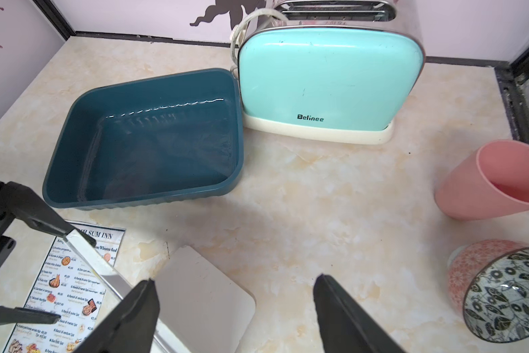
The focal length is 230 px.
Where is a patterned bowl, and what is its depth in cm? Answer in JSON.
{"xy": [496, 311], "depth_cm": 28.3}
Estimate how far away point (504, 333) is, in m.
0.27
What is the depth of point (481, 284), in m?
0.30
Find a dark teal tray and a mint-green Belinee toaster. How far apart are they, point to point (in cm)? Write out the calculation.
Dark teal tray: pixel (150, 145), depth ≈ 49.0 cm
Mint-green Belinee toaster: pixel (330, 66), depth ≈ 30.6 cm
Gap across the image ≈ 32.3 cm
Depth gap = 49.0 − 30.6 = 18.4 cm
Distance = √(gap across the image² + depth gap²) = √(32.3² + 18.4²) = 37.2 cm
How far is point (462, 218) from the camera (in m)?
0.33
